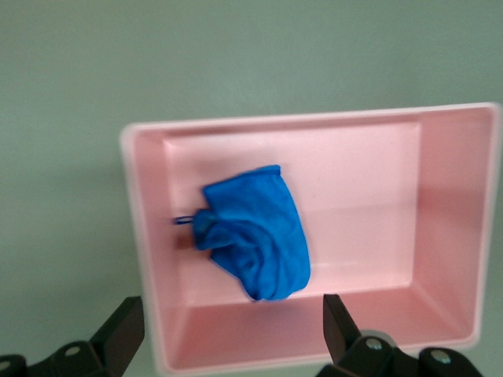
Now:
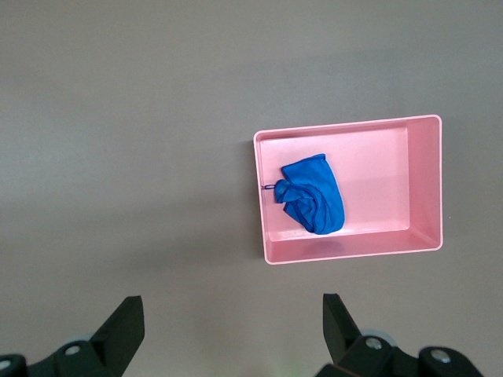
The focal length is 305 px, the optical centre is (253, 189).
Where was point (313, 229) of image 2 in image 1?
[257, 296]
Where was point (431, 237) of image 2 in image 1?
[455, 316]
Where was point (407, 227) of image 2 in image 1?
[408, 282]
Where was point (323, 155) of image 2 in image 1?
[276, 168]
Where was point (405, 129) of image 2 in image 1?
[418, 125]
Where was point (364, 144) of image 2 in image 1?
[347, 148]
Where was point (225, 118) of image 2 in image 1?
[97, 95]
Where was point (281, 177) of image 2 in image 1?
[203, 204]
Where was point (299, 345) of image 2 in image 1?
out of view
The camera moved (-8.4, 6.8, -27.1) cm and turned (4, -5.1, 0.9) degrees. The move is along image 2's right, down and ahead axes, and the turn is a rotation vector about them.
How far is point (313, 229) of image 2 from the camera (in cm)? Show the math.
Match in image 1: (257, 296)
Lens distortion: small
Corrected for the turn = (257, 296) rotated by (-4, 5.1, -0.9) degrees = (287, 321)
Disparity in y = 321 - 229 = 92 px
Pixels from centre = 321 - 189 = 132 px
Depth = (focal length * move down - pixels from centre * move ahead) / disparity = (305 * 6.8 - 132 * (-27.1)) / 92 = (2074 - (-3577.2)) / 92 = 5651.2 / 92 = 61.4 cm
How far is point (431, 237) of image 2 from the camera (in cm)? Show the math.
Match in image 1: (455, 316)
Lens distortion: small
Corrected for the turn = (455, 316) rotated by (-4, 5.1, -0.9) degrees = (507, 348)
Disparity in y = 348 - 237 = 111 px
Pixels from centre = 348 - 189 = 159 px
Depth = (focal length * move down - pixels from centre * move ahead) / disparity = (305 * 6.8 - 159 * (-27.1)) / 111 = (2074 - (-4308.9)) / 111 = 6382.9 / 111 = 57.5 cm
